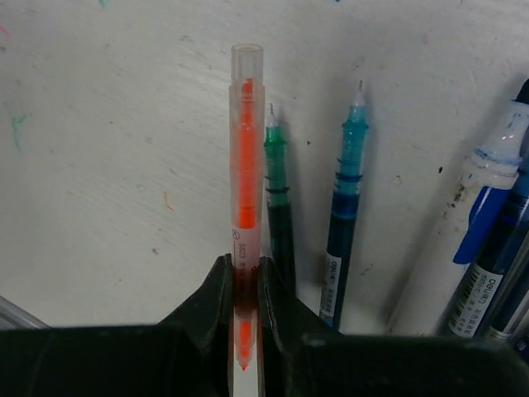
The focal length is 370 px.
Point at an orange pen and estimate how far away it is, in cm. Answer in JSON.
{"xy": [246, 91], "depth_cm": 11.4}
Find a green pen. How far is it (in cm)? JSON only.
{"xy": [276, 188], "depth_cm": 14.1}
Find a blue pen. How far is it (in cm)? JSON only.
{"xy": [347, 185], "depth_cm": 12.9}
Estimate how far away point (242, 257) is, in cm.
12.5
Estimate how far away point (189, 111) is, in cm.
14.9
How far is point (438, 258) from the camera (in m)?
0.124
